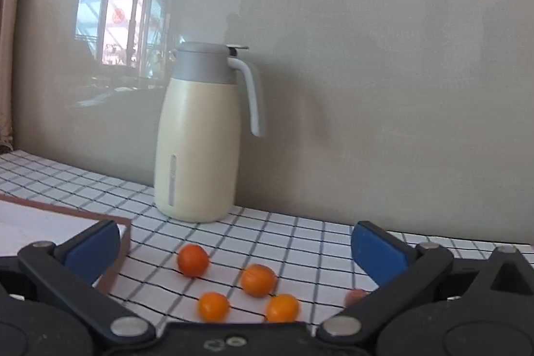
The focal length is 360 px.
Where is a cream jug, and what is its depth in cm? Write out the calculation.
Location: (197, 139)
Opposite edges: (201, 223), (217, 43)
Apparent span = sqrt((217 - 201)^2 + (223 - 43)^2) = 181 px
Actual span ≈ 27.5 cm
Depth = focal length * actual span / apparent span = 360 * 27.5 / 181 = 54.7 cm
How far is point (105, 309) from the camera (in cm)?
6.1
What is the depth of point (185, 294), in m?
0.38
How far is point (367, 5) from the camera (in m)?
0.57
